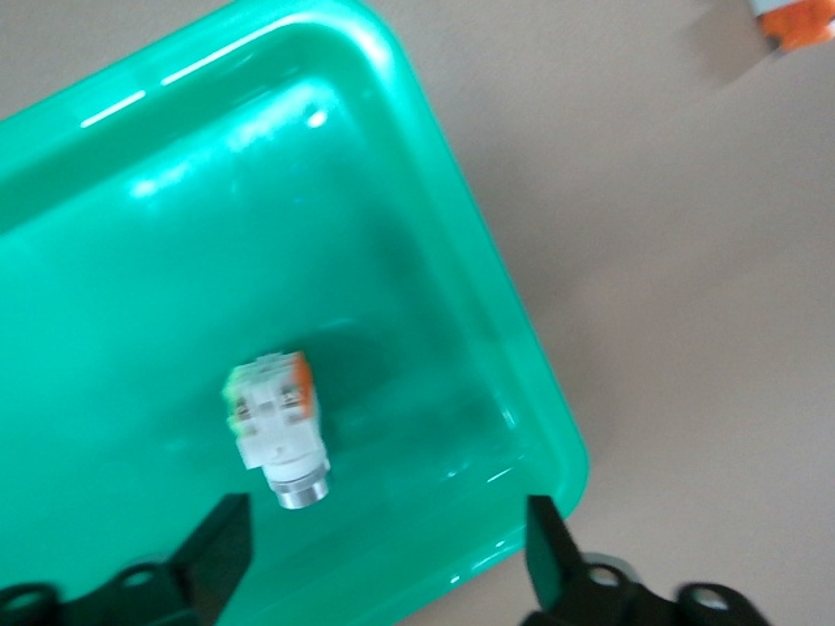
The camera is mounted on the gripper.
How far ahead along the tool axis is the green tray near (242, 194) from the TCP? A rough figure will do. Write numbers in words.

Two inches

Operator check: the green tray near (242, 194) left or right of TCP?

Left

